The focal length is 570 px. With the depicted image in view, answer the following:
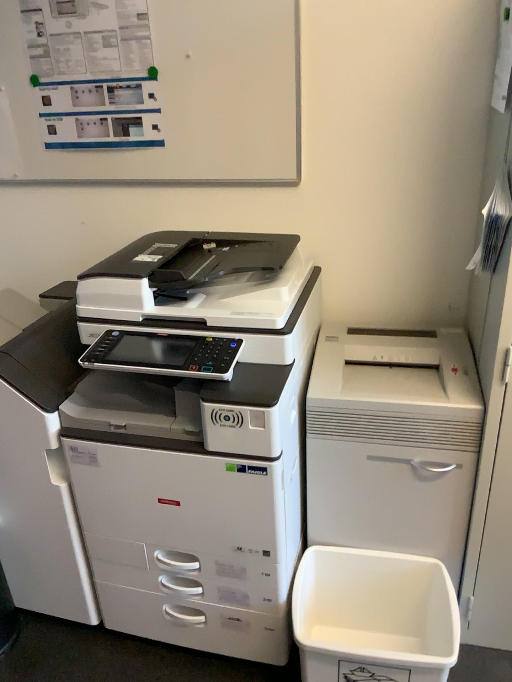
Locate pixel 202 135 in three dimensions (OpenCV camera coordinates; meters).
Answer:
(-0.16, -0.60, 1.71)

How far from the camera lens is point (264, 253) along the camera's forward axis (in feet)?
5.71

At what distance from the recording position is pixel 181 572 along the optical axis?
61.4 inches

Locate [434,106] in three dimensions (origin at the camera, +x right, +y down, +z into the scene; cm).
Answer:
(49, -62, 156)

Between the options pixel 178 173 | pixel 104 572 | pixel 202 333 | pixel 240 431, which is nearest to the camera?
pixel 240 431

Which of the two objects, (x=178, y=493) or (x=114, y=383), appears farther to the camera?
(x=114, y=383)

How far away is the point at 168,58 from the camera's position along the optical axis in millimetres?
1637

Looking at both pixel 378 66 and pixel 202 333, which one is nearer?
pixel 202 333

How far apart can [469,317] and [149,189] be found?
1.08 meters

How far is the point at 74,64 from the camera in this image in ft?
5.57

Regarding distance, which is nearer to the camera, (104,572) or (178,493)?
(178,493)

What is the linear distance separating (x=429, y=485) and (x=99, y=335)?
960mm

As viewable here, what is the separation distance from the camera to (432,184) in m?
1.64

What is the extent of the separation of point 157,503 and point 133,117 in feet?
3.74

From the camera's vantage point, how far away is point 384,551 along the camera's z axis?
1631mm

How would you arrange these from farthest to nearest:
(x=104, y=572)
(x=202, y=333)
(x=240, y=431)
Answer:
1. (x=104, y=572)
2. (x=202, y=333)
3. (x=240, y=431)

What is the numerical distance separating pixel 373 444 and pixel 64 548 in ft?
3.09

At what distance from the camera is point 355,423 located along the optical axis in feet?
4.87

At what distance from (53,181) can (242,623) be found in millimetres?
1498

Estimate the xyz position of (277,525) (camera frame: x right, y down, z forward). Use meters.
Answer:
(0.06, 0.49, 1.46)

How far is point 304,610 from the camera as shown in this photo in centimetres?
168

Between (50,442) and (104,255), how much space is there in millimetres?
724

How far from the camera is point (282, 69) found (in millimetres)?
1585
